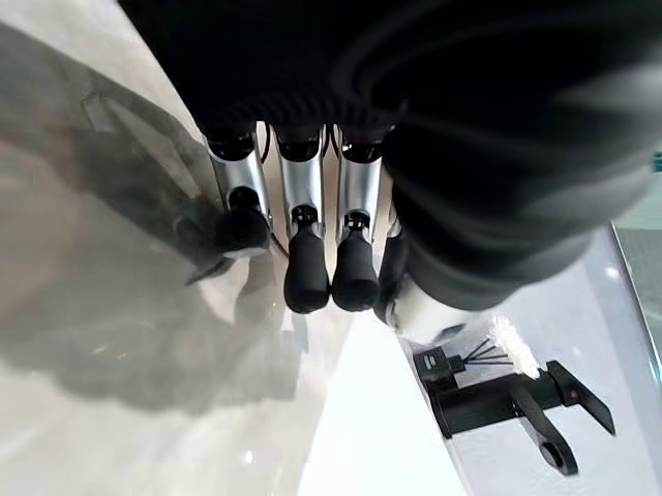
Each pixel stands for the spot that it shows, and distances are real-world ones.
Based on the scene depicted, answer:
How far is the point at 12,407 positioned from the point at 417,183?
97 mm

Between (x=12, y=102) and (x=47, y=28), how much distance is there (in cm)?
2.9

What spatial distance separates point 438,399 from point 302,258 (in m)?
0.422

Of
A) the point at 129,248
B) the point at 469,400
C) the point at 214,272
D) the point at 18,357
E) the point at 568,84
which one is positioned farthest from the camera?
the point at 469,400

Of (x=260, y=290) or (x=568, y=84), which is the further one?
(x=260, y=290)

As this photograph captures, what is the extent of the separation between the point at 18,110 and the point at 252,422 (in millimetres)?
122

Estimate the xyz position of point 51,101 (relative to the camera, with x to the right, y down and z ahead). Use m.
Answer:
(-0.078, -0.046, 0.087)

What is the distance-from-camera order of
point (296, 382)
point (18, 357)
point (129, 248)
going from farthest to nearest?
1. point (296, 382)
2. point (129, 248)
3. point (18, 357)

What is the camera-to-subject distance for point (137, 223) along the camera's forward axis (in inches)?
4.02

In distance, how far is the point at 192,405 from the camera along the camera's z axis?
0.104 metres

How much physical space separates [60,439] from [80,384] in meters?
0.012

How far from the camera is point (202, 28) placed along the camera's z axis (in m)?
0.058

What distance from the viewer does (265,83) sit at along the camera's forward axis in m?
0.068

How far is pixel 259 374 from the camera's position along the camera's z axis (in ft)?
0.462

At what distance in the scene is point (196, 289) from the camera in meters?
0.118

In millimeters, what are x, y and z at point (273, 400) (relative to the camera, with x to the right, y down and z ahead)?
(-29, 60, 146)

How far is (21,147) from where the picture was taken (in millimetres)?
79

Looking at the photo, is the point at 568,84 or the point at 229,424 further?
the point at 229,424

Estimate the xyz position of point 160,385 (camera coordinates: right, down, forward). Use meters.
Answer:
(-0.053, 0.035, 0.096)

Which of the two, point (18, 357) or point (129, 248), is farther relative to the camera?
point (129, 248)

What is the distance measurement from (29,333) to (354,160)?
0.105 meters

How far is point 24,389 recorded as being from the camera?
0.068 m

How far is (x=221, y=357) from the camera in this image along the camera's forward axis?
0.402 feet
